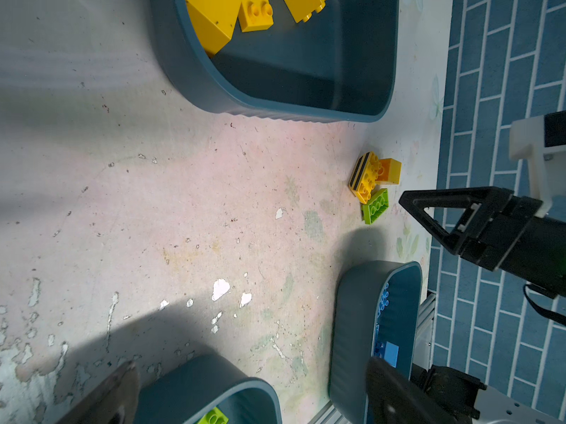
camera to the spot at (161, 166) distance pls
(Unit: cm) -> Roughly 17.6 centimeters from the viewpoint.
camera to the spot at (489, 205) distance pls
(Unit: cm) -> Roughly 23.3 centimeters from the viewpoint.
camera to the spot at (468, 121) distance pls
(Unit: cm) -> Roughly 68.5 centimeters from the viewpoint.
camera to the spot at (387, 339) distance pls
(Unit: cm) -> Roughly 45.2 centimeters from the viewpoint.
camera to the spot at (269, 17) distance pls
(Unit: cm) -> Roughly 21.8 centimeters from the viewpoint.
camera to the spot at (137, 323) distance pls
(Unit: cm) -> Roughly 16.9 centimeters from the viewpoint.
